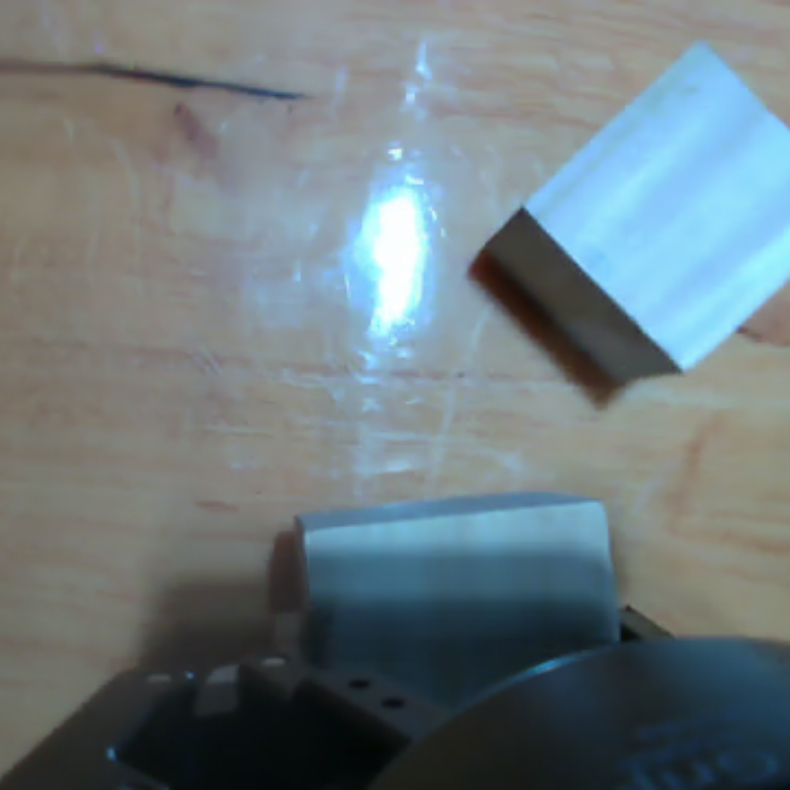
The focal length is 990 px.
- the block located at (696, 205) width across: 7.7 centimeters
